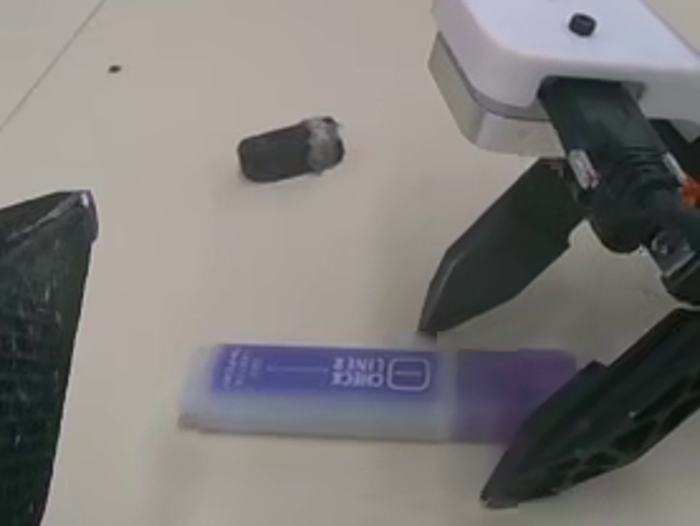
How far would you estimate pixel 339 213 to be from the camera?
0.351 meters

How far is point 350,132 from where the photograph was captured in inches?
15.39

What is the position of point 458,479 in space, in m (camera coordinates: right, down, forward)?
(0.028, 0.055, 0.266)

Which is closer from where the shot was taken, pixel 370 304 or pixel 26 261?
pixel 26 261

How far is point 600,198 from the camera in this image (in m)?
0.182

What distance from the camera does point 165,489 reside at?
27.4cm

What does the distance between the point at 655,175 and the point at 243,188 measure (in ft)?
0.708

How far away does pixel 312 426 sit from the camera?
28.3 cm

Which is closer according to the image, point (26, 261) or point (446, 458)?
point (26, 261)

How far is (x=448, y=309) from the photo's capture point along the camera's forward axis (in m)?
0.301

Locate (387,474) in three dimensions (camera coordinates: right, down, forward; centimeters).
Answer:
(1.0, 5.5, 27.0)

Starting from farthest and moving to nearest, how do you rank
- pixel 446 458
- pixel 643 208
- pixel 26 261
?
pixel 446 458 → pixel 643 208 → pixel 26 261

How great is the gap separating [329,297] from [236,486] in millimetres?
72

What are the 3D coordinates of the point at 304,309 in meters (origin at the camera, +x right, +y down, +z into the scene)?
(-0.014, 0.014, 0.316)

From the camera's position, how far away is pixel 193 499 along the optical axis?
27.1 centimetres

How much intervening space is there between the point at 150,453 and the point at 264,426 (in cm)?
3.2

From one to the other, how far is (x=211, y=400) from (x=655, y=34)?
162 mm

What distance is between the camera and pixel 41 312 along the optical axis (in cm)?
8.8

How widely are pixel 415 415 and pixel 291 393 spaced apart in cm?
3.7

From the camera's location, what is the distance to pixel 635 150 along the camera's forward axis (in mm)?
182

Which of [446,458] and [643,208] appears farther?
[446,458]

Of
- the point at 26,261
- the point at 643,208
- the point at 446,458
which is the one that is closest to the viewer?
the point at 26,261
